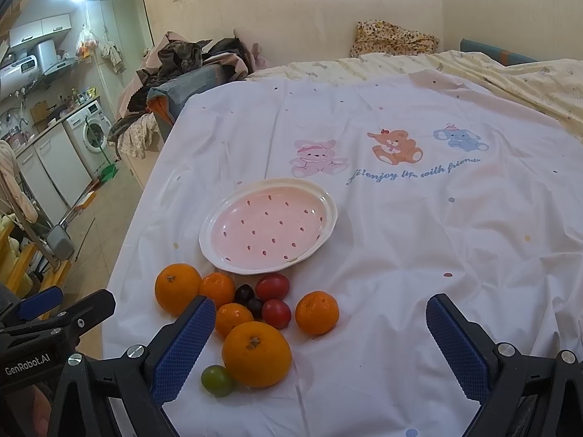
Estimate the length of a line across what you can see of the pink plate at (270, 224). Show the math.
Real size ≈ 19.7 cm
Edges: (201, 248), (334, 203)
Size in the image = sqrt((334 - 201)^2 + (248 - 203)^2) = 140 px
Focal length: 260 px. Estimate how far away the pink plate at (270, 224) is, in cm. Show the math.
Depth = focal length * real size / size in the image = 260 * 19.7 / 140 = 36.6 cm
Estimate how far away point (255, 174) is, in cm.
47.1
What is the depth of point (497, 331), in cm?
19.3
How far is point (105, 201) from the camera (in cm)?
156.1
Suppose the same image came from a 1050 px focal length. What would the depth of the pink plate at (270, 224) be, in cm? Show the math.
Depth = focal length * real size / size in the image = 1050 * 19.7 / 140 = 147.8 cm
